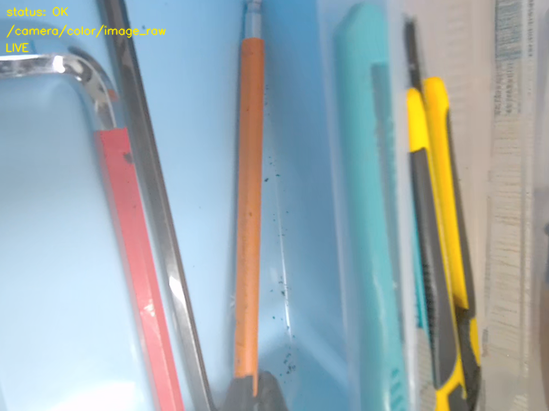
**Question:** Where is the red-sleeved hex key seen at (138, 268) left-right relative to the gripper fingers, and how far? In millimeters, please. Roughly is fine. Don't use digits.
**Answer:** forty-three millimetres left

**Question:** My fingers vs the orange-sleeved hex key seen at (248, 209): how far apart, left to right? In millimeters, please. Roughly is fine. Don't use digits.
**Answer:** one millimetre left

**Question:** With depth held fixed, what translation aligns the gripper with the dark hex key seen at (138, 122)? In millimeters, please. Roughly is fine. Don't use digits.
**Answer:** forty-two millimetres left, then forty-three millimetres up

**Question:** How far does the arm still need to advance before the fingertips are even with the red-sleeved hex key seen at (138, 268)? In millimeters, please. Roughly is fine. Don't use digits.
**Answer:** fifty-five millimetres

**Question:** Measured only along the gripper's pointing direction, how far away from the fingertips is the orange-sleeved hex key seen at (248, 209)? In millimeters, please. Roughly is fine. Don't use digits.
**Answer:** ninety-seven millimetres

